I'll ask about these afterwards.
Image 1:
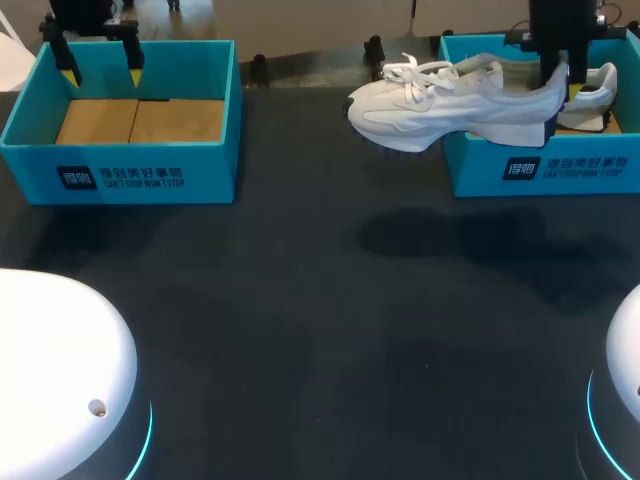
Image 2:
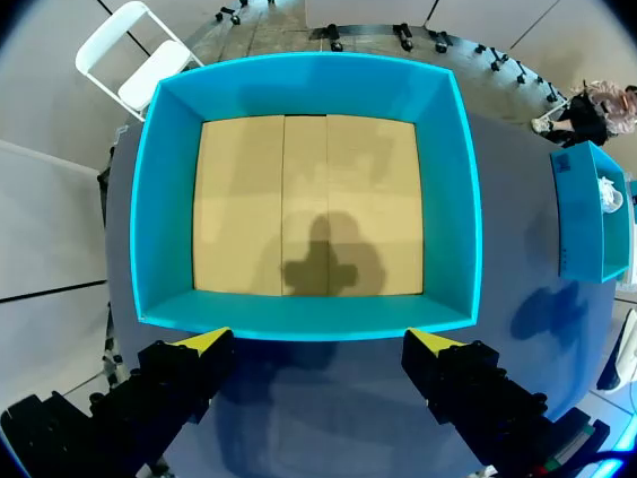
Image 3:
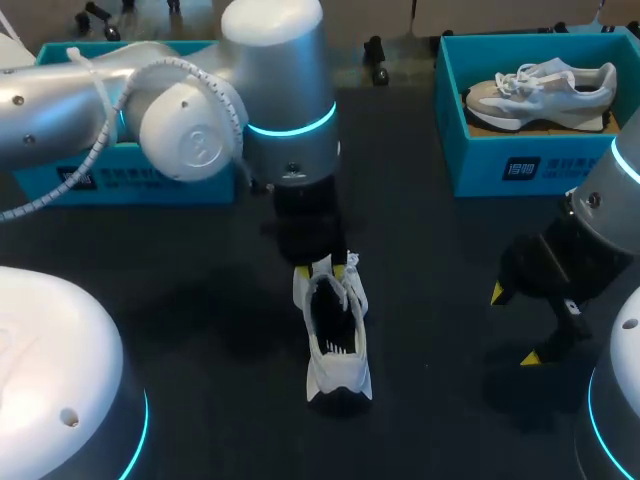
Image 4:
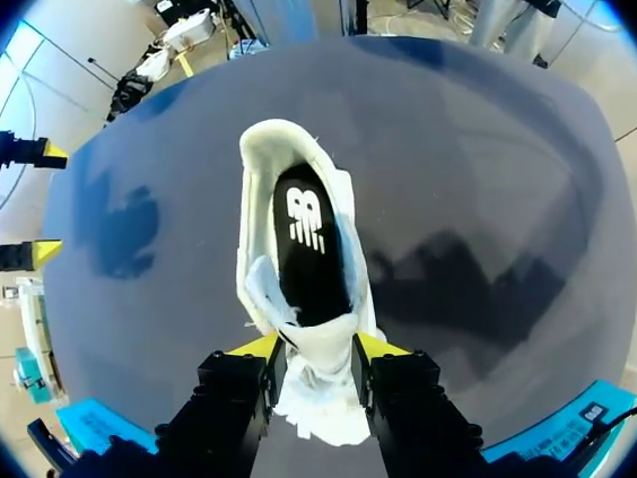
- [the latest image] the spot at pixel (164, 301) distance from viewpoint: 0.26 m
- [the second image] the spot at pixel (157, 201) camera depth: 0.25 m
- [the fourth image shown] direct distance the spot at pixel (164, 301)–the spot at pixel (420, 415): 0.31 m
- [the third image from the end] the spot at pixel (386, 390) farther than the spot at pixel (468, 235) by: 0.12 m
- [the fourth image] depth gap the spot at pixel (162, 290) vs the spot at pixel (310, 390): 0.11 m
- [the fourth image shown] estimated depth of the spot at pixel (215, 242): 0.26 m
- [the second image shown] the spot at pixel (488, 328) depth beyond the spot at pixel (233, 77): 0.11 m
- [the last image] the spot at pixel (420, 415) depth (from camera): 0.06 m
